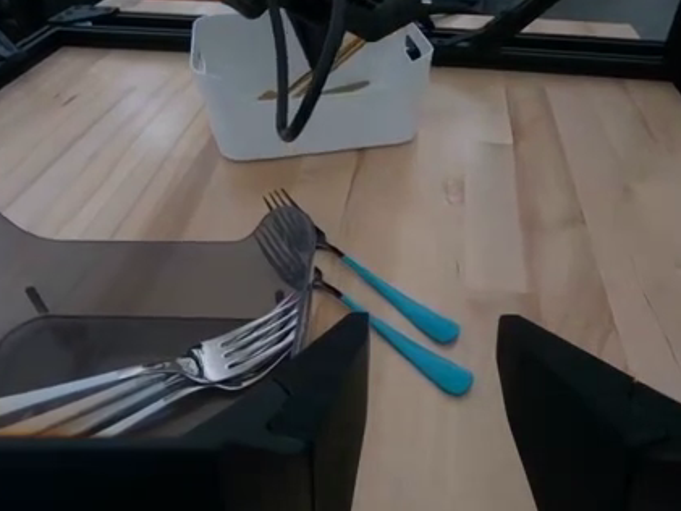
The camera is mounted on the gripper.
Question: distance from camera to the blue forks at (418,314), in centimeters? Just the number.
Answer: 31.7

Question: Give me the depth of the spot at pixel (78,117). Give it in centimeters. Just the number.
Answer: 52.4

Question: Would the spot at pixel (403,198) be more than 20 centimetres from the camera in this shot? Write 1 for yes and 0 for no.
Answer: 1

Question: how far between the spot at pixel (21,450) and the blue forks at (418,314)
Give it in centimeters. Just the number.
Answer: 28.9

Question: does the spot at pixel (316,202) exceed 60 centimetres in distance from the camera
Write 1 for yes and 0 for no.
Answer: 0

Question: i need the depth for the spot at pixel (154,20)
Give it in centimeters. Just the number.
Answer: 67.0

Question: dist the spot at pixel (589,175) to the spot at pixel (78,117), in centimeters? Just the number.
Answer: 47.5

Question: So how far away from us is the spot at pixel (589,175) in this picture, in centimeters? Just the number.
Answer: 42.5

